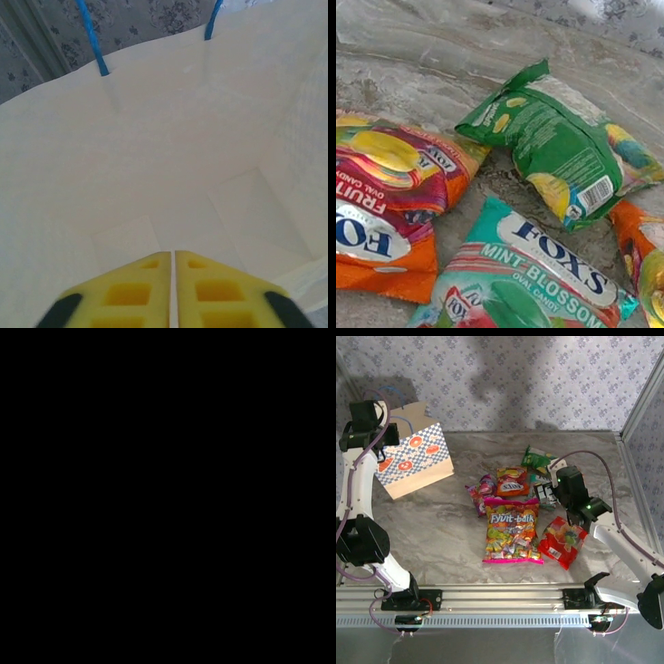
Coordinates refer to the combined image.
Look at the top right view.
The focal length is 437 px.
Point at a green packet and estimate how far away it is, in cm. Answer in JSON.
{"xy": [561, 150], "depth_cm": 32.6}
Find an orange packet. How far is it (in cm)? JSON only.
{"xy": [355, 211], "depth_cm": 28.7}
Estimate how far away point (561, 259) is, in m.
0.301
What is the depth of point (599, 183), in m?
0.327
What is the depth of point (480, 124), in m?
0.340
